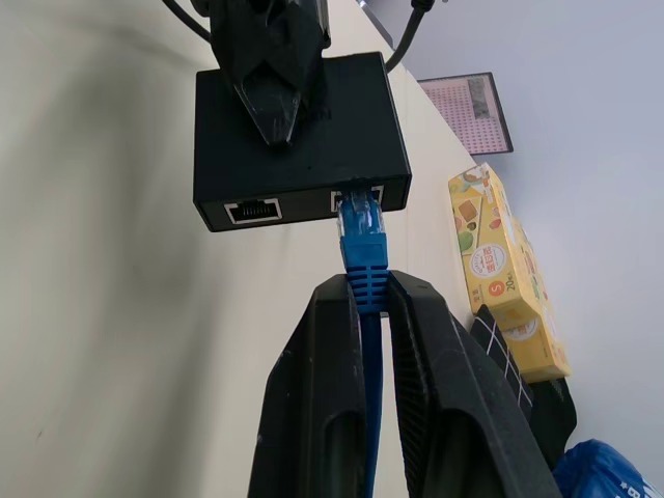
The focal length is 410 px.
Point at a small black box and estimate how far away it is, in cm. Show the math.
Pixel: (250, 184)
Endpoints: (195, 153), (400, 130)
Apparent span = sqrt((400 - 195)**2 + (153 - 130)**2) = 206 px
Physical span ~ 6.0 cm
Distance from the camera = focal length * physical span / apparent span = 410 * 6.0 / 206 = 11.9 cm
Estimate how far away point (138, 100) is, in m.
0.21
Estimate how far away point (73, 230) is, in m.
0.16
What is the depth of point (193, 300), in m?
0.19
